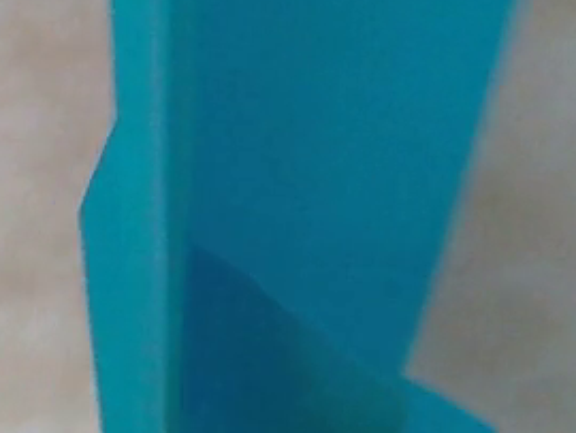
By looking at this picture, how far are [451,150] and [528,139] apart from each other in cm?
2.3

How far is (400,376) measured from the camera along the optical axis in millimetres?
236

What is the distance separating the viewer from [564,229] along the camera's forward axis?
24.5 centimetres

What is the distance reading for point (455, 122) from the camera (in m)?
0.243

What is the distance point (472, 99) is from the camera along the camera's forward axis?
0.248m

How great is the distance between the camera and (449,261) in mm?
243

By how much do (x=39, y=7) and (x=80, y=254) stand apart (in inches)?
3.31

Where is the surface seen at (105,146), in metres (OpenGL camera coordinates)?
(-0.056, 0.022, -0.252)

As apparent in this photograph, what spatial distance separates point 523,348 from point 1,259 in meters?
0.150

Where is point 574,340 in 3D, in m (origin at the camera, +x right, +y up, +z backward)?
(0.075, -0.033, -0.238)

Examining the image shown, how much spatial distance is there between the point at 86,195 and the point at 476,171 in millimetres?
114

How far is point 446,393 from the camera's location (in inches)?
9.26

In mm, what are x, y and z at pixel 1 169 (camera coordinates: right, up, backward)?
(-89, 15, -251)

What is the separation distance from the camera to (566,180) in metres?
0.248

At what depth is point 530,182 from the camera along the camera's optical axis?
24.8 centimetres

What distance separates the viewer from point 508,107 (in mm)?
253

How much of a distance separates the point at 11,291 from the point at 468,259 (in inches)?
5.18
